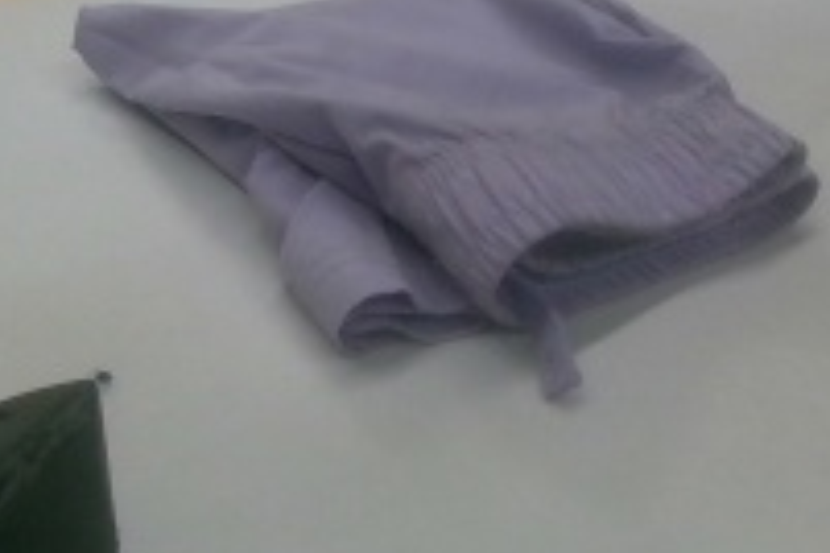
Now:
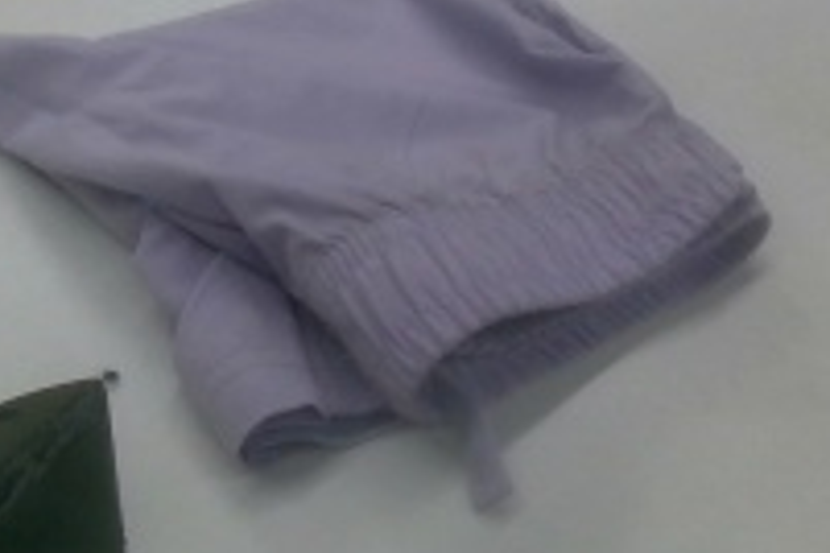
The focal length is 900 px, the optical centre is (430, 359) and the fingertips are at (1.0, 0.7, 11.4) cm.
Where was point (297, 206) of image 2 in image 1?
[399, 127]
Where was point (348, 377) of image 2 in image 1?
[436, 282]
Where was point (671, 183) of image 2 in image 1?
[728, 140]
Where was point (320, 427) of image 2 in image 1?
[410, 318]
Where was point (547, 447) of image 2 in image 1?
[612, 357]
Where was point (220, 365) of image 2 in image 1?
[325, 258]
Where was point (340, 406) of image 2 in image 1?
[428, 307]
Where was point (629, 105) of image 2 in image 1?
[690, 81]
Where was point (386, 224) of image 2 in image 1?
[477, 145]
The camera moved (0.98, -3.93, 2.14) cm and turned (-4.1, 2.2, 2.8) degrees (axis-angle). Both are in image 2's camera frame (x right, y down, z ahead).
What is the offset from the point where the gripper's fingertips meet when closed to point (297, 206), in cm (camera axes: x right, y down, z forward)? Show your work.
Match in image 1: (399, 127)
Lens distortion: small
Without the rotation = (399, 127) rotated by (4.1, -2.2, -2.8) degrees = (350, 59)
Shift in y = 59 - 206 = -147 px
Pixels from centre = 59 - 359 = -300 px
Depth = (focal length * move down - pixels from centre * move ahead) / shift = (900 * (-3.93) - (-300) * 2.14) / (-147) = (-3537 - (-642)) / (-147) = -2895 / (-147) = 19.7 cm
Right of the camera = (x - centre x) * depth / focal length = (297 - 430) * 19.7 / 900 = -2.9 cm
Down from the camera = (y - centre y) * depth / focal length = (206 - 359) * 19.7 / 900 = -3.3 cm
Offset = (right, down, depth) - fingertips = (-2.9, -3.3, 19.7) - (1.0, 0.7, 11.4) = (-3.9, -4.0, 8.3) cm
Between the fingers? no
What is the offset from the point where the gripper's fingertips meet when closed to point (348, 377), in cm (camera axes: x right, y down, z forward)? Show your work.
Match in image 1: (436, 282)
Lens distortion: small
Without the rotation = (436, 282) rotated by (4.1, -2.2, -2.8) degrees = (396, 217)
Shift in y = 217 - 377 = -160 px
Pixels from centre = 217 - 359 = -142 px
Depth = (focal length * move down - pixels from centre * move ahead) / shift = (900 * (-3.93) - (-142) * 2.14) / (-160) = (-3537 - (-303.88)) / (-160) = -3233.12 / (-160) = 20.2 cm
Right of the camera = (x - centre x) * depth / focal length = (348 - 430) * 20.2 / 900 = -1.8 cm
Down from the camera = (y - centre y) * depth / focal length = (377 - 359) * 20.2 / 900 = 0.4 cm
Offset = (right, down, depth) - fingertips = (-1.8, 0.4, 20.2) - (1.0, 0.7, 11.4) = (-2.8, -0.3, 8.8) cm
Between the fingers? no
